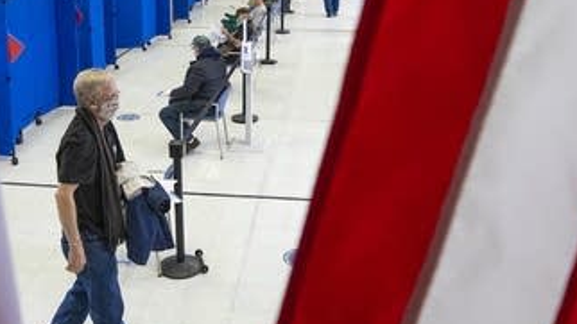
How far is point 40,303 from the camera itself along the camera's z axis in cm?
558

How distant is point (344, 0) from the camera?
22950 mm

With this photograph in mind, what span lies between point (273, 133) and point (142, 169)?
1912 mm

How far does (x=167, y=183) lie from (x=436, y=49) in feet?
16.2

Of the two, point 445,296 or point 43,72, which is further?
point 43,72

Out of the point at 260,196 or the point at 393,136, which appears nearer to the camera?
the point at 393,136

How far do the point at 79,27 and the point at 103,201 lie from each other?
6.90 m

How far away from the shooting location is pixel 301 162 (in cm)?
863

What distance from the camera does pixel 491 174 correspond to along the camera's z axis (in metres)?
0.92

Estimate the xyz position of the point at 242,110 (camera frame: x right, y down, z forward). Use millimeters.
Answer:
(-552, -634, 10610)

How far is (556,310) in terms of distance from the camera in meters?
0.98

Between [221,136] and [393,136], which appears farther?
[221,136]

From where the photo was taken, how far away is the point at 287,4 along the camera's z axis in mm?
18852

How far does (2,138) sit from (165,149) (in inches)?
60.7

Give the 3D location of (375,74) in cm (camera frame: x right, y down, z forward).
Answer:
(9, -9, 88)

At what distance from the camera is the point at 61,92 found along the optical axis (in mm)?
10658

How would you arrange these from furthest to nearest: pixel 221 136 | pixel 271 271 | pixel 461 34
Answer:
pixel 221 136 > pixel 271 271 > pixel 461 34

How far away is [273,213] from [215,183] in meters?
0.97

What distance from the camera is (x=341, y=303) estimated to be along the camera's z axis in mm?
950

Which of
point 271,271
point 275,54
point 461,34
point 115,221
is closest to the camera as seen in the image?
point 461,34

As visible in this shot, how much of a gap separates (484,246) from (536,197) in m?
0.08

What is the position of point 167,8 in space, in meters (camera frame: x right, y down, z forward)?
(-2.24, -2.87, 16.28)

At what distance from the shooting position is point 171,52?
1467cm
